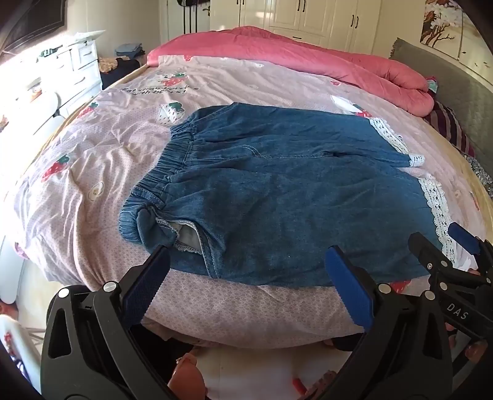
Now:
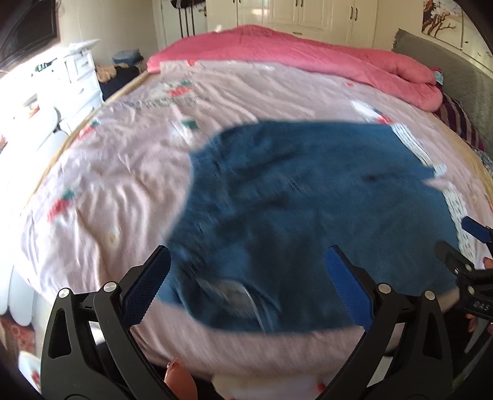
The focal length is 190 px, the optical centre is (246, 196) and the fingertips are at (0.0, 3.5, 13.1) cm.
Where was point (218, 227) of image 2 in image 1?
[182, 179]
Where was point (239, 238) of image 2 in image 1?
[199, 188]
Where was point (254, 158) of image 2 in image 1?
[225, 132]
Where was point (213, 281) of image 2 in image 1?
[169, 220]
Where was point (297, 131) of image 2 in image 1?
[270, 115]
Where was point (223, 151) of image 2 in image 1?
[199, 126]
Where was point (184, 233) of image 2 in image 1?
[153, 182]
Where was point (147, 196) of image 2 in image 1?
[130, 159]
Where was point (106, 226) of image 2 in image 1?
[92, 181]
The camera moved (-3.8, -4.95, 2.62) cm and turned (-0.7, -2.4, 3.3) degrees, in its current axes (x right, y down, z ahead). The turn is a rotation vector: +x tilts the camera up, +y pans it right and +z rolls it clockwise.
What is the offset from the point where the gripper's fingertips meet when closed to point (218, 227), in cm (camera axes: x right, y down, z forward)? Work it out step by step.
Match in image 1: (182, 179)
Lens distortion: small
With the camera's turn undone = (182, 179) rotated by (0.7, 2.4, -3.3) degrees = (190, 180)
Disparity in y = 180 - 227 = -47 px
Pixels from centre = 180 - 196 = -16 px
Depth = (focal length · move down - pixels from centre · move ahead) / disparity = (190 · (-4.95) - (-16) · 2.62) / (-47) = (-940.5 - (-41.92)) / (-47) = -898.58 / (-47) = 19.1 cm
Right of the camera = (x - centre x) · depth / focal length = (218 - 246) · 19.1 / 190 = -2.8 cm
Down from the camera = (y - centre y) · depth / focal length = (227 - 196) · 19.1 / 190 = 3.1 cm
From the fingertips = (right, down, depth) - fingertips = (-2.8, 3.1, 19.1) - (0.0, 3.5, 13.1) = (-2.8, -0.4, 6.0) cm
If I closed now, would that point be between the fingertips? no
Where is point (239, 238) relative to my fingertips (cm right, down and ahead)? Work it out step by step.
Match in image 1: (199, 188)
Lens distortion: small
With the camera's turn undone = (199, 188) rotated by (0.7, 2.4, -3.3) degrees = (207, 188)
Disparity in y = 188 - 238 = -50 px
Pixels from centre = 188 - 196 = -8 px
Depth = (focal length · move down - pixels from centre · move ahead) / disparity = (190 · (-4.95) - (-8) · 2.62) / (-50) = (-940.5 - (-20.96)) / (-50) = -919.54 / (-50) = 18.4 cm
Right of the camera = (x - centre x) · depth / focal length = (239 - 246) · 18.4 / 190 = -0.7 cm
Down from the camera = (y - centre y) · depth / focal length = (238 - 196) · 18.4 / 190 = 4.1 cm
From the fingertips = (right, down, depth) - fingertips = (-0.7, 4.1, 18.4) - (0.0, 3.5, 13.1) = (-0.7, 0.6, 5.3) cm
If I closed now, would that point be between the fingertips? no
